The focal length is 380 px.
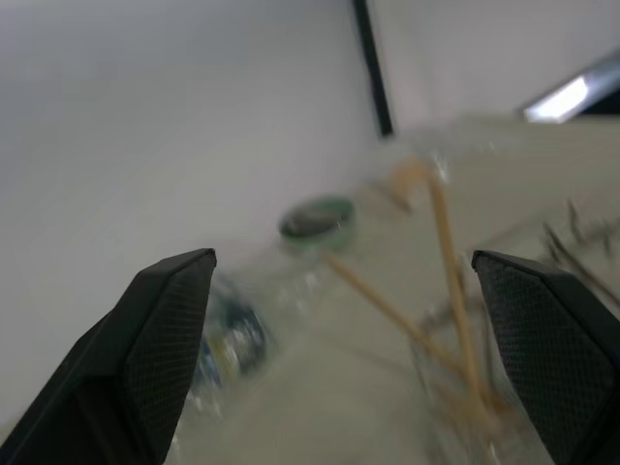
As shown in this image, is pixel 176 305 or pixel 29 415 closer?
pixel 29 415

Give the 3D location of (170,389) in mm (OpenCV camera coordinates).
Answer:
(-27, 30, 72)

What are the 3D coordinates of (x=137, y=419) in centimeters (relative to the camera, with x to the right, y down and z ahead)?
(-2.8, 3.0, 6.2)

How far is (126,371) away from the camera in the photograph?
0.058 metres

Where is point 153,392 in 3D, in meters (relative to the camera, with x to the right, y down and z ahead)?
(-0.027, 0.028, 0.066)

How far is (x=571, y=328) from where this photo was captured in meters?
0.066

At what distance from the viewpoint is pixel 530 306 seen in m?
0.079

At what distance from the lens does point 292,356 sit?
0.435 meters

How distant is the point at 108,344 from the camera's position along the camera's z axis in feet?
0.200

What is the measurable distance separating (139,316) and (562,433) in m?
0.078

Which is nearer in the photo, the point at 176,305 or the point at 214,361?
the point at 176,305

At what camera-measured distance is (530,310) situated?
7.9cm

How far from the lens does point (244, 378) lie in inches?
16.89

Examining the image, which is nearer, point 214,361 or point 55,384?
point 55,384

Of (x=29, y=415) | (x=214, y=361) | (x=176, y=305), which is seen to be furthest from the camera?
(x=214, y=361)

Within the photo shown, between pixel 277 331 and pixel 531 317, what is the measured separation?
0.412 metres

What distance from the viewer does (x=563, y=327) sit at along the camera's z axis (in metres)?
0.068

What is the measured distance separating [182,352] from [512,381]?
7.4 cm

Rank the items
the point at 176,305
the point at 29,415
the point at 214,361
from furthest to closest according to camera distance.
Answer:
the point at 214,361 → the point at 176,305 → the point at 29,415

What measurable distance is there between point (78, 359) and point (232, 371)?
407 millimetres

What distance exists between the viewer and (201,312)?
0.299 feet

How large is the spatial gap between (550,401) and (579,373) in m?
0.012

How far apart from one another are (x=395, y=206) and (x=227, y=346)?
0.341 meters
